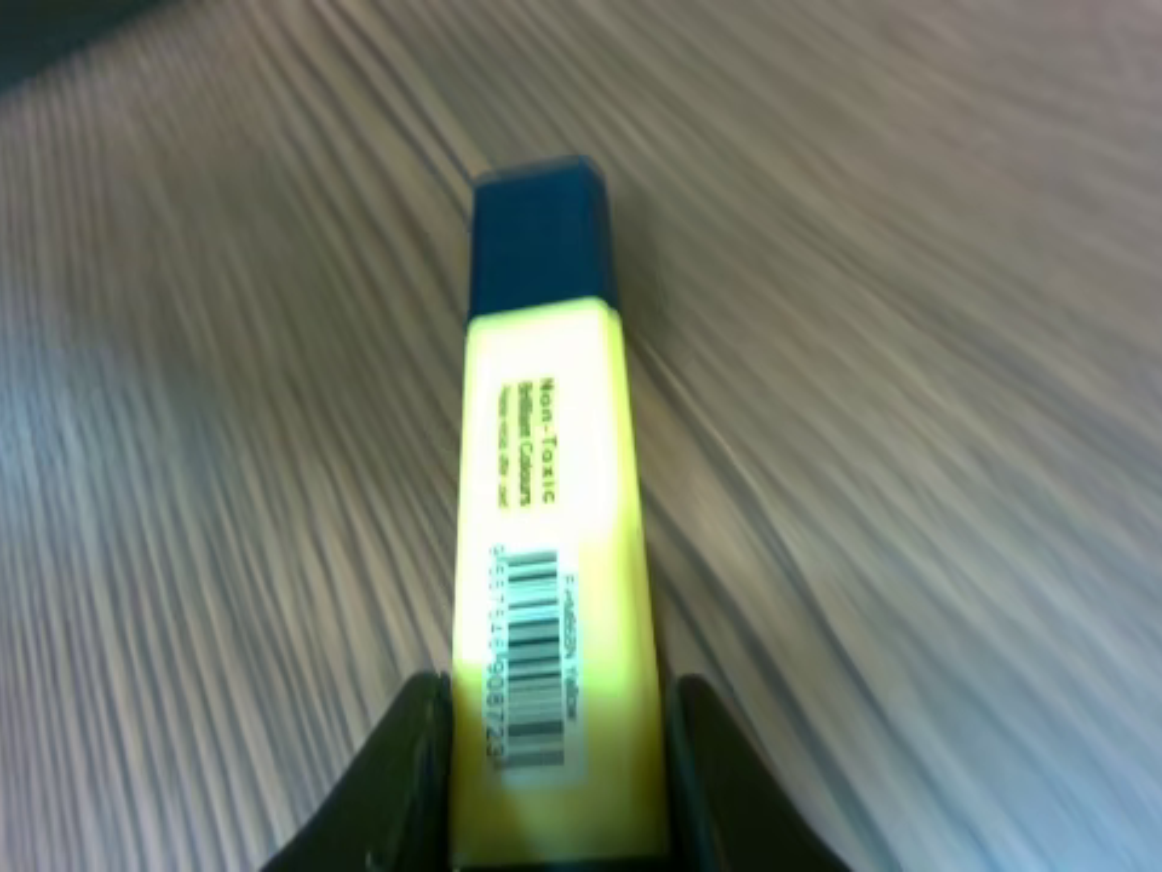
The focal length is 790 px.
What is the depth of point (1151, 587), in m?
0.10
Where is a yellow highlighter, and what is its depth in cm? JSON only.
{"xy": [555, 674], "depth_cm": 9.0}
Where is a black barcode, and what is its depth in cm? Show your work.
Position in the image: (533, 723)
Endpoints: (531, 553), (531, 766)
Apparent span = 766 − 553 = 213 px
Real span ≈ 2.5 cm
Distance = focal length × real span ÷ apparent span = 790 × 2.5 ÷ 213 = 9.3 cm
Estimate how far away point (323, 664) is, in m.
0.12
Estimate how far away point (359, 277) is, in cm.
15.5
